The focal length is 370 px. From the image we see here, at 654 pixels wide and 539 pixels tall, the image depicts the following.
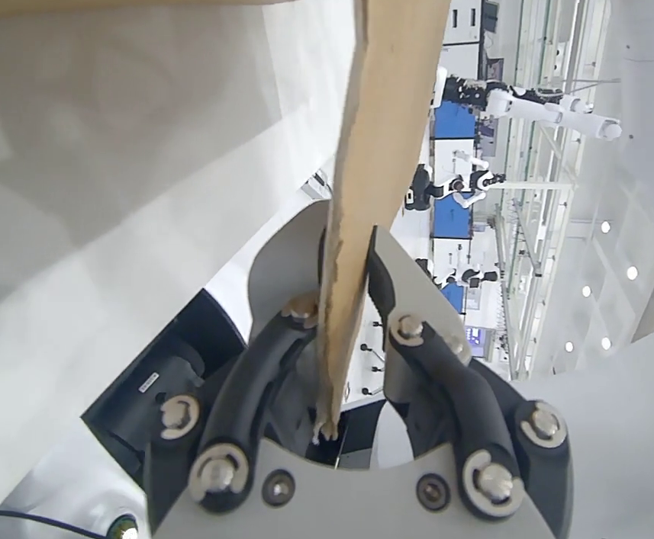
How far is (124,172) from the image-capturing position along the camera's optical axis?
19.7 centimetres

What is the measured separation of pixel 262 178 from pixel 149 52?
14.8 cm

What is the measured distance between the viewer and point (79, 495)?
0.479m

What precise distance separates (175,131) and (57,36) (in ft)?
0.264

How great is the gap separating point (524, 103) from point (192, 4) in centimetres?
213.0

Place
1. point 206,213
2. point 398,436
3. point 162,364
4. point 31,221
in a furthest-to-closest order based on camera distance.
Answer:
point 162,364 > point 398,436 > point 206,213 > point 31,221

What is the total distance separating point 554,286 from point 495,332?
4.520 feet

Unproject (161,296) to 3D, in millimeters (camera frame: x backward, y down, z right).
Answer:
(-235, 17, -103)

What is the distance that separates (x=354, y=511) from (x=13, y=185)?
6.90 inches

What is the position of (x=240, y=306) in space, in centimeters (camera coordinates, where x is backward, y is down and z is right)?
(-79.0, 7.7, -18.0)

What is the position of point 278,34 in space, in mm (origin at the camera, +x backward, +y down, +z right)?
(-330, -225, -48)

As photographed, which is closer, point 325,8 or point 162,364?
point 325,8

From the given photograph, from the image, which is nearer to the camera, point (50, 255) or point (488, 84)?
point (50, 255)

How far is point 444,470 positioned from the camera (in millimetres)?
63

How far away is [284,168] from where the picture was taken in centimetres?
37.6

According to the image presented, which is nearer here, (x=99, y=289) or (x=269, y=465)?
(x=269, y=465)

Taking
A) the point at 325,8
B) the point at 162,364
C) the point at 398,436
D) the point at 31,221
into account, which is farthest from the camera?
the point at 162,364

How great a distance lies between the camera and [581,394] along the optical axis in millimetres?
424

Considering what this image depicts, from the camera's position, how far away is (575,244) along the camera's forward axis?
20.125 ft

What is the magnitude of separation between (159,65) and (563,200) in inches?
287.98

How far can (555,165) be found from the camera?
5.988 m

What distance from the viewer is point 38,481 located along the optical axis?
1.480 ft

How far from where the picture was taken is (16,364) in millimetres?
160
